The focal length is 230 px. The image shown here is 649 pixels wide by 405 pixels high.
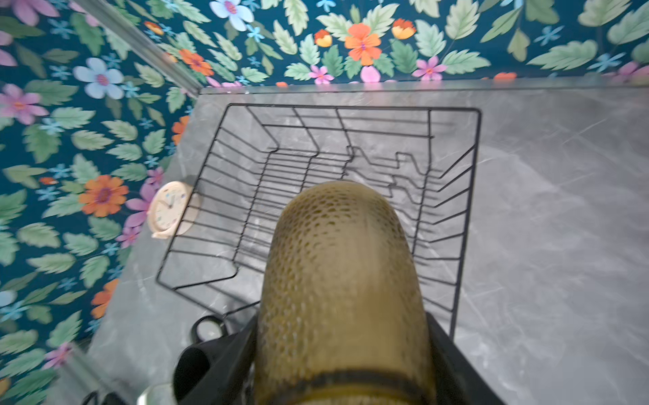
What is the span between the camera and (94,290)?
61.2cm

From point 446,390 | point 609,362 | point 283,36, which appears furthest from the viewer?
point 283,36

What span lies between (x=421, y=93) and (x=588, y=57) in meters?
0.243

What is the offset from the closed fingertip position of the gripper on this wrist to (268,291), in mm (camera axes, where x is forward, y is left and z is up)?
(-12, 25, 18)

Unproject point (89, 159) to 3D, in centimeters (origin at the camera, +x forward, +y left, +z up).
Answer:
(56.8, 62.8, 8.3)

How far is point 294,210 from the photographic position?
0.101 metres

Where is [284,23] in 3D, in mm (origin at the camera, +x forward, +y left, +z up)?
(448, 110, 317)

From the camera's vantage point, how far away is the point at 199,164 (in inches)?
24.19

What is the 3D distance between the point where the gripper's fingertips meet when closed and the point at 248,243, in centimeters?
43.2

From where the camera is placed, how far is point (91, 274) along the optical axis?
602 mm

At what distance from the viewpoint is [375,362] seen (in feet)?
0.203

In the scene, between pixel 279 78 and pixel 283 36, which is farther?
pixel 279 78

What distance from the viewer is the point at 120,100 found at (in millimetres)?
604

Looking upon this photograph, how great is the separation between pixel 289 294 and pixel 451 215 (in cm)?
35.0

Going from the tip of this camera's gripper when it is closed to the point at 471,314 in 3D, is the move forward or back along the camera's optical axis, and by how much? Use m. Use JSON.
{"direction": "forward", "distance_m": 0.225}

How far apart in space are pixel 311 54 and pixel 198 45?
31.0 cm

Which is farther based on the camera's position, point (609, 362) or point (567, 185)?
point (567, 185)

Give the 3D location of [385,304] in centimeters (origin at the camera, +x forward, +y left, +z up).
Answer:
(7.0, -1.4, -3.1)

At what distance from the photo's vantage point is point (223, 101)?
0.661m

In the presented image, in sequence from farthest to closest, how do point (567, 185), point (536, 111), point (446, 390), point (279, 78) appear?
1. point (279, 78)
2. point (536, 111)
3. point (567, 185)
4. point (446, 390)

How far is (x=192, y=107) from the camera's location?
2.522 feet

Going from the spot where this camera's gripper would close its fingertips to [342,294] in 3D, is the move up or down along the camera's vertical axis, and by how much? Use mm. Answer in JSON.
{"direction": "up", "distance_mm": 22}

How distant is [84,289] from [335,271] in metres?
0.871

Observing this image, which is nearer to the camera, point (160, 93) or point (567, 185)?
point (567, 185)

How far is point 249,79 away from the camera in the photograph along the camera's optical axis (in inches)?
24.99

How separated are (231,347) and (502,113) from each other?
471mm

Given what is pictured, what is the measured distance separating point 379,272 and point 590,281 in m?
0.379
